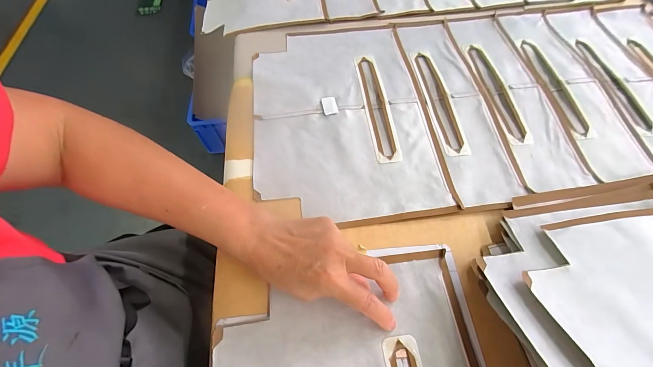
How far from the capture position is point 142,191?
0.915 ft

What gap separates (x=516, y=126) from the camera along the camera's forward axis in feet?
1.347

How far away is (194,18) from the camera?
135.0 cm

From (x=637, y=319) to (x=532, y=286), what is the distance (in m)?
0.078

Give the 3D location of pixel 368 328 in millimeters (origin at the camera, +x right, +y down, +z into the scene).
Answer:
(41, 140, 295)

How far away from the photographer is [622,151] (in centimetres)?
37.9

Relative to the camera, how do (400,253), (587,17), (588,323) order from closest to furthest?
1. (588,323)
2. (400,253)
3. (587,17)

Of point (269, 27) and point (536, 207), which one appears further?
point (269, 27)

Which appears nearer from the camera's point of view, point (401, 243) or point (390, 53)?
point (401, 243)

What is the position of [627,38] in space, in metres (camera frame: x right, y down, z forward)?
(0.472, -0.227, 0.482)

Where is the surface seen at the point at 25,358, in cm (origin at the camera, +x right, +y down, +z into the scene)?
(-16.5, 9.6, 16.8)

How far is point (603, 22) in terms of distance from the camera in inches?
20.16

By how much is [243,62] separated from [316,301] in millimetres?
402

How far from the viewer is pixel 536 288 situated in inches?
10.45

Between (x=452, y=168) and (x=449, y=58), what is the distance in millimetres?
194

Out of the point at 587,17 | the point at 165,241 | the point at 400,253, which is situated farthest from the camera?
the point at 587,17

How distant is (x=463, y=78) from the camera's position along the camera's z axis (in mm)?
442

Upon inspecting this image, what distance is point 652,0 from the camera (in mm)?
528

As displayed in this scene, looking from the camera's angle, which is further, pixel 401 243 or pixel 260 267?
pixel 401 243

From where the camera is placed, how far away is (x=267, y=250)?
28.2 cm

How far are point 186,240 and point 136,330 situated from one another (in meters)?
0.168

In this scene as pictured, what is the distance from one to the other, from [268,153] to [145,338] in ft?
0.761
